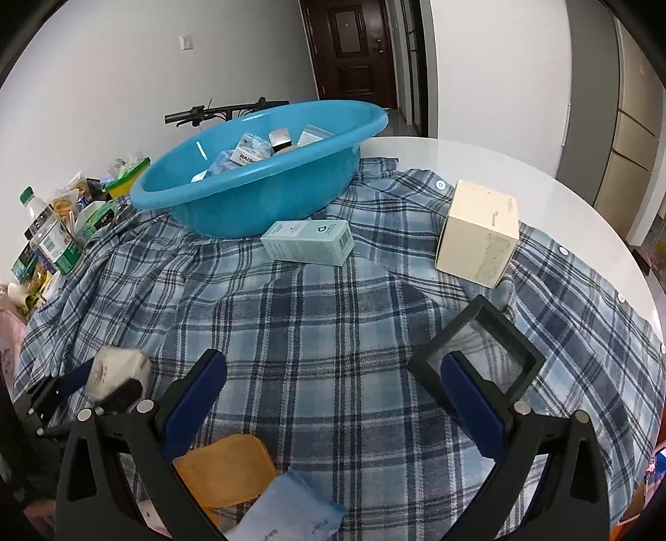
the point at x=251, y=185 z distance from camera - 196 millimeters.
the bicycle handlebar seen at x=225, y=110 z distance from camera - 737 millimeters.
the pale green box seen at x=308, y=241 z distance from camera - 201 millimeters.
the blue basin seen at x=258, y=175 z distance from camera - 170 millimeters.
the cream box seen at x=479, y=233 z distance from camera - 154 millimeters.
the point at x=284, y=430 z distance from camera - 140 millimeters.
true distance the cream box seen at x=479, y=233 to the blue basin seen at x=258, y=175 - 162 millimeters.
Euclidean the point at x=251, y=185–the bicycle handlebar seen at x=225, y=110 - 832 millimeters.
